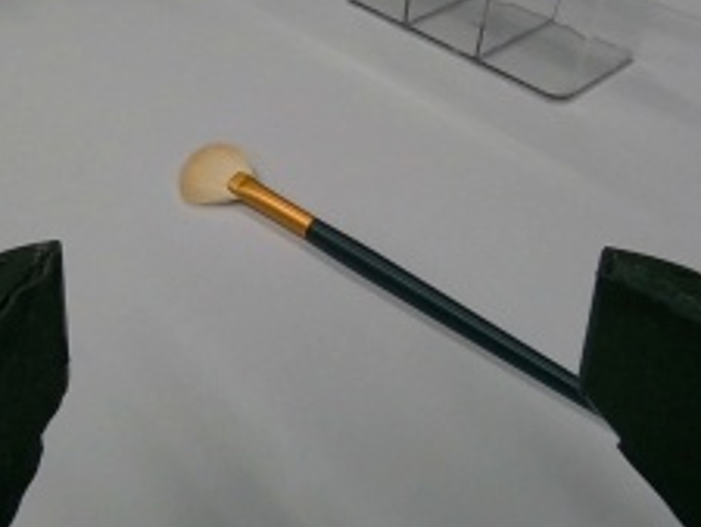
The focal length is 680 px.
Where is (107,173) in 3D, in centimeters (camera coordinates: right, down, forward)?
(-8.9, -3.3, 23.8)

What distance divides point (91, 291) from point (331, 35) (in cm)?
17.6

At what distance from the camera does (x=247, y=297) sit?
0.660ft

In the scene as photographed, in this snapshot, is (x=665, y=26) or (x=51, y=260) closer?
(x=51, y=260)

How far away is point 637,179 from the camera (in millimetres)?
248

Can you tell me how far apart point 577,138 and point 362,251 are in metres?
0.106

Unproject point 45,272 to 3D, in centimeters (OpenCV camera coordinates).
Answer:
(-3.9, 0.1, 8.2)

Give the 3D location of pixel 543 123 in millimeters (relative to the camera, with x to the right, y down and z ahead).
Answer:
(73, -54, 270)

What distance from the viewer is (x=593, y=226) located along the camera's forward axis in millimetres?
230

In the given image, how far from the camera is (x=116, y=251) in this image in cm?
21.2

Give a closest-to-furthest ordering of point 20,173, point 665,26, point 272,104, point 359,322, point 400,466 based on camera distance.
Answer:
1. point 400,466
2. point 359,322
3. point 20,173
4. point 272,104
5. point 665,26

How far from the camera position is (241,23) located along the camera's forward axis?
1.049 ft

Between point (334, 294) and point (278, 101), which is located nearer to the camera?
point (334, 294)

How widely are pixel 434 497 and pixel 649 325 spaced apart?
92 mm

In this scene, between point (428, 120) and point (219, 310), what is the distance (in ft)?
0.397

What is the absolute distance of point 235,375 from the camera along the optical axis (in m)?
0.182

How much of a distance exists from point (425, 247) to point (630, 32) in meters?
0.141

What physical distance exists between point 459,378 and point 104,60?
21.4 cm

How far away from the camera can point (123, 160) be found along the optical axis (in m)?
0.244

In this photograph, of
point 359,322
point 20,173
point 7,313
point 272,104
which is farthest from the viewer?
point 272,104

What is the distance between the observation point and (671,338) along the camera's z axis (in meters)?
0.083

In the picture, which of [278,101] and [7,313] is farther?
[278,101]

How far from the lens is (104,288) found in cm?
20.1
